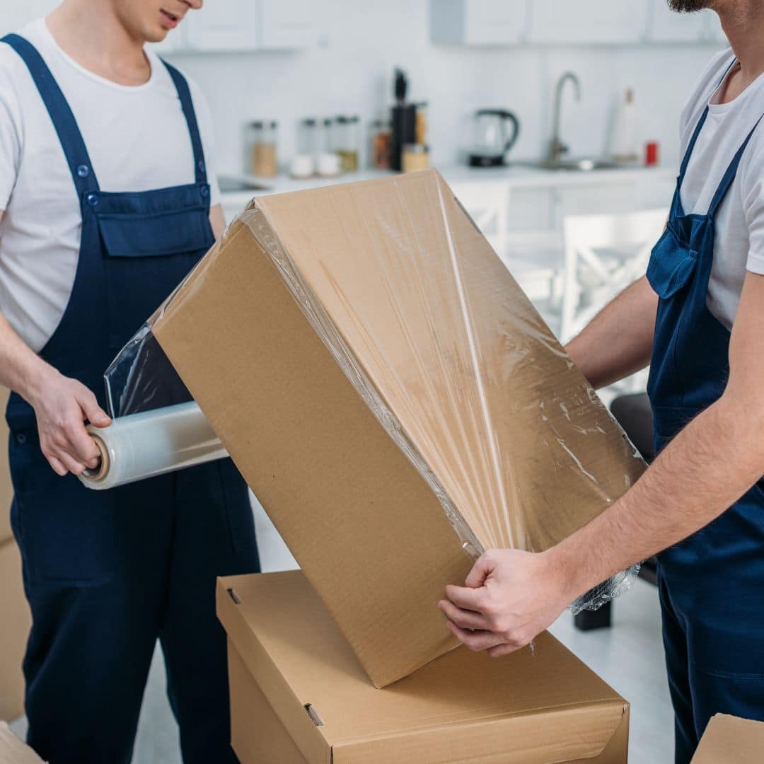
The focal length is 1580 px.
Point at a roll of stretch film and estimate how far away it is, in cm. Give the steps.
Position in the image: (151, 445)
Endpoints: (79, 477), (211, 428)
Size in pixels = sqrt((211 - 79)**2 + (477 - 428)**2) = 141 px
Physical size ~ 21.9 cm
Depth = focal length * physical size / size in pixels = 1580 * 21.9 / 141 = 245.4 cm
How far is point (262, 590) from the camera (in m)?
2.54
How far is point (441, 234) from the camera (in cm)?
243.0
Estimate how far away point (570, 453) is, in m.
2.40
